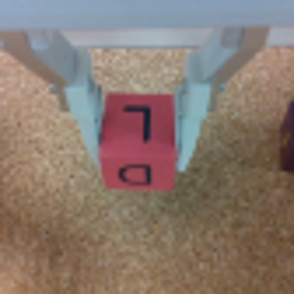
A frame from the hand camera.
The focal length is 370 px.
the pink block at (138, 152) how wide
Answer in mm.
I'd say 34 millimeters.
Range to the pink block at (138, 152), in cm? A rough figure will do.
It's roughly 18 centimeters from the lens.
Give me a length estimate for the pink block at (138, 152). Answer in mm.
close to 48 millimeters
